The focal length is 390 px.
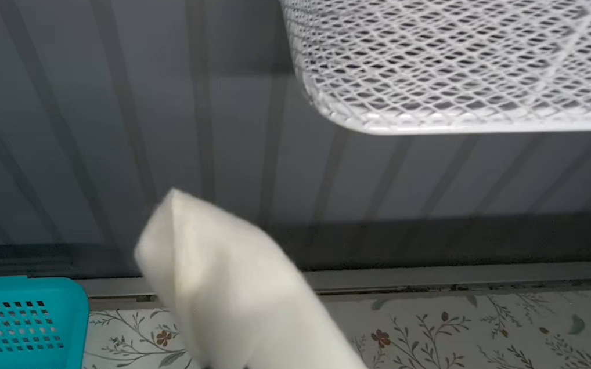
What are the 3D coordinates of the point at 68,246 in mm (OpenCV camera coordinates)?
(-257, 66, 405)

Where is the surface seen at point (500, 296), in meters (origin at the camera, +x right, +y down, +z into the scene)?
(0.227, 0.119, 0.508)

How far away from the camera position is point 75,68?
24.1cm

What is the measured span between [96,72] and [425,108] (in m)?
0.215

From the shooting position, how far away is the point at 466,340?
1.545ft

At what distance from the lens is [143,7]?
22.0 cm

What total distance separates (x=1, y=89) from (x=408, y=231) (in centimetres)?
41.8

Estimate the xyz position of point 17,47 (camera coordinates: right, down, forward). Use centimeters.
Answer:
(-18.0, -8.3, 22.2)

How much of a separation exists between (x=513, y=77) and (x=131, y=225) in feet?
1.176

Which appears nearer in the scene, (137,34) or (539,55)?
(539,55)

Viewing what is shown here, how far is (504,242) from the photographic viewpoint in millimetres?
521

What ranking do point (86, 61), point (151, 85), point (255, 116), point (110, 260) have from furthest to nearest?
1. point (110, 260)
2. point (255, 116)
3. point (151, 85)
4. point (86, 61)

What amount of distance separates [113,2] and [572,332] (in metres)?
0.550

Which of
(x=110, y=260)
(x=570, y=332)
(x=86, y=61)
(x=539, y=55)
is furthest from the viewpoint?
(x=570, y=332)

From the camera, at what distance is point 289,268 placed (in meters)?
0.101

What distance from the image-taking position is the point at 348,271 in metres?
0.514

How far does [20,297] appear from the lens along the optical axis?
0.321 meters

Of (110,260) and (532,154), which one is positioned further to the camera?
(110,260)

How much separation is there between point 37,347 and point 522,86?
1.473ft

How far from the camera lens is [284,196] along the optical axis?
390mm

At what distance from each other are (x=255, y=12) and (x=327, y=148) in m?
0.138

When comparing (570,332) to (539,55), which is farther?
(570,332)

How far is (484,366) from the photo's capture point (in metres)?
0.459
